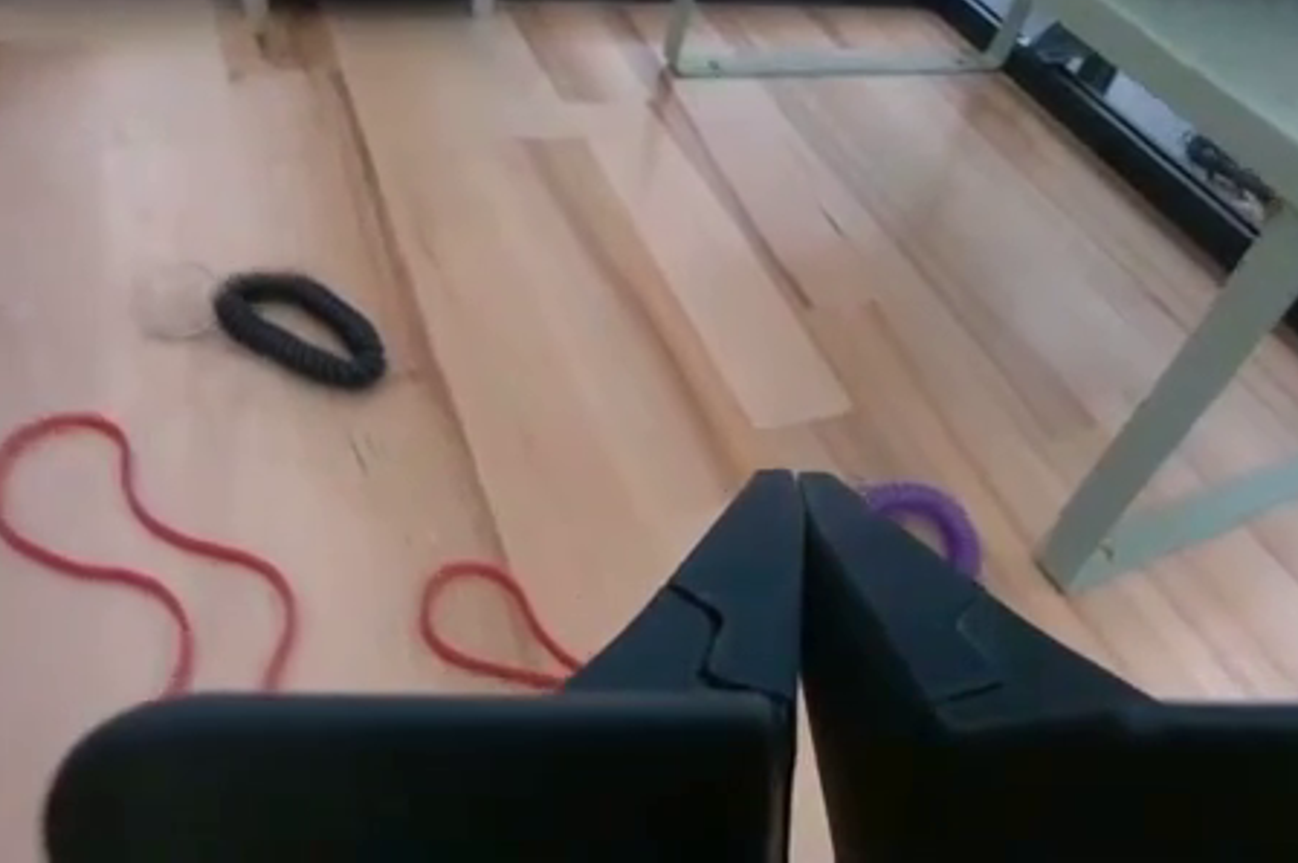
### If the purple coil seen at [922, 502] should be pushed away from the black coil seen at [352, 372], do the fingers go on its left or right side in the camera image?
left

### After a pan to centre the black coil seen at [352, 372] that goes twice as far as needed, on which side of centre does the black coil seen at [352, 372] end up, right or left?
right

